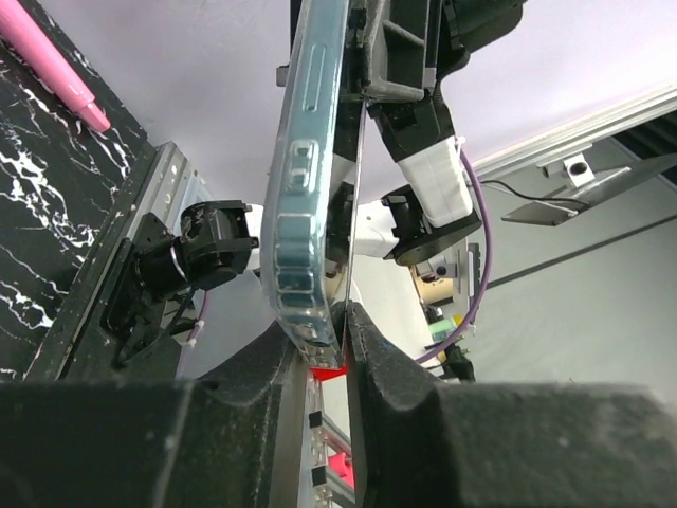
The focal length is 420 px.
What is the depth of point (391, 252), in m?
0.554
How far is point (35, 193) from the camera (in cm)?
40.1
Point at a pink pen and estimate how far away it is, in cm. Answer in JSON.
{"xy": [19, 31], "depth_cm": 42.8}
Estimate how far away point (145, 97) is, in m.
0.632
